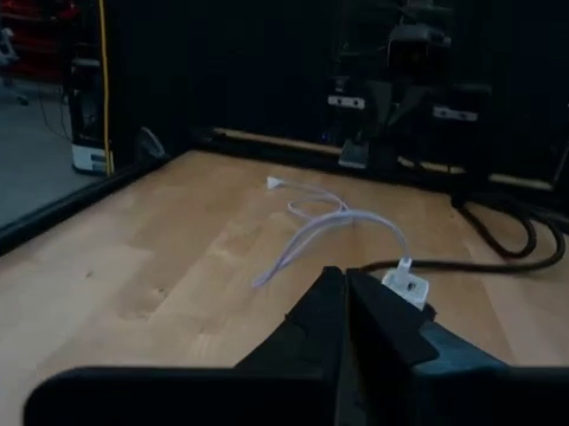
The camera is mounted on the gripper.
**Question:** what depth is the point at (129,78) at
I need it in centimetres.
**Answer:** 128.8

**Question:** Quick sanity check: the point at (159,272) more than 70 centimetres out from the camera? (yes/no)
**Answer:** no

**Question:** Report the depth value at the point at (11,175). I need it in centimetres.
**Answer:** 223.0

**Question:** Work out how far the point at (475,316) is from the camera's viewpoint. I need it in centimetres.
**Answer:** 36.2

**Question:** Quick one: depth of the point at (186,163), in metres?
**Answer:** 0.668

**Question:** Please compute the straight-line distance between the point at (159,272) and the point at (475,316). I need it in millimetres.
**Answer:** 314

